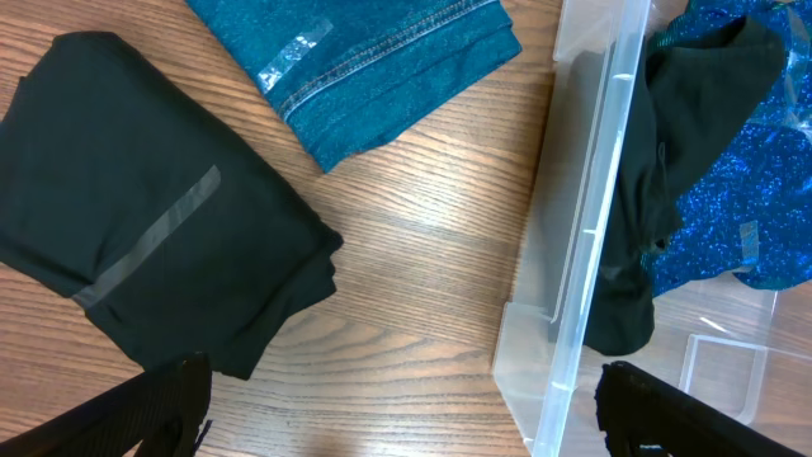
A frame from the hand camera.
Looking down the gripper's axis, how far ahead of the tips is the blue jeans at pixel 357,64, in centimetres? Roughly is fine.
23 cm.
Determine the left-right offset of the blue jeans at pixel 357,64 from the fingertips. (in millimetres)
Looks like 34 mm left.
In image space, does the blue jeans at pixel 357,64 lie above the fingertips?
Yes.
